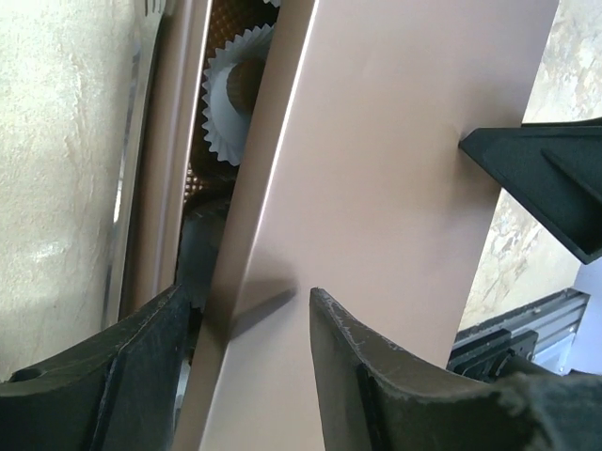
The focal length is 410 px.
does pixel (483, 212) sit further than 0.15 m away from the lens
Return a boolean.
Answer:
True
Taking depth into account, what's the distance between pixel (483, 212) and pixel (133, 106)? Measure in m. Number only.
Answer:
0.211
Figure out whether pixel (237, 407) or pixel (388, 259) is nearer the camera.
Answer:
pixel (237, 407)
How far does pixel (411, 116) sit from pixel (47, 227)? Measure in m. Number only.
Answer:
0.168
